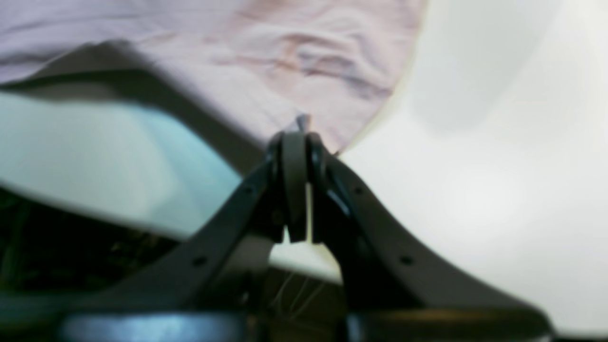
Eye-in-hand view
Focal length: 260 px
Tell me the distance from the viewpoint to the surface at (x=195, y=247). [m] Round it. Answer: Around 0.06 m.
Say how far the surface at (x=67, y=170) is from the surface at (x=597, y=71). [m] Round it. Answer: Around 0.46 m.
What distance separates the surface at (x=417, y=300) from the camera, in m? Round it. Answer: Around 0.05 m.
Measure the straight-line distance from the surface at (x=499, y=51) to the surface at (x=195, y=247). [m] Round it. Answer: Around 0.29 m.
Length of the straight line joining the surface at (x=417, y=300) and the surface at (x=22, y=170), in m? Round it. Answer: Around 0.30 m.
